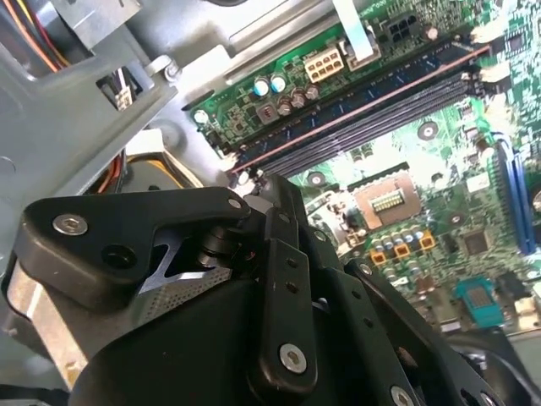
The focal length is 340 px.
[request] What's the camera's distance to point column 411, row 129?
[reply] Point column 411, row 129 lies at roughly 202 millimetres from the camera.
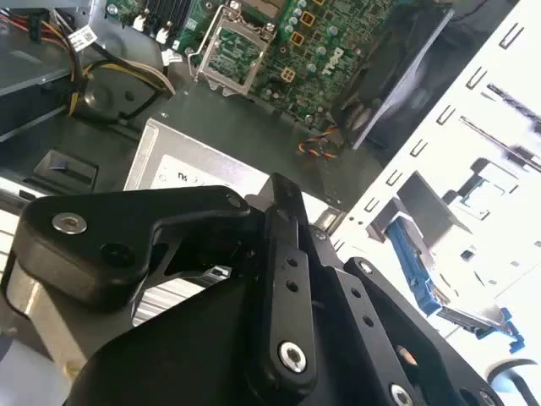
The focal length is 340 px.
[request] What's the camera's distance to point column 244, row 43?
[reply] Point column 244, row 43 lies at roughly 308 millimetres from the camera.
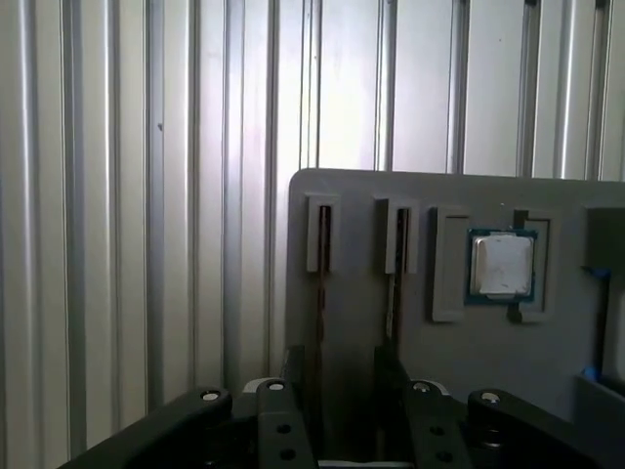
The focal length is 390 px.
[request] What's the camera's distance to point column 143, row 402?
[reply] Point column 143, row 402 lies at roughly 203 millimetres from the camera.
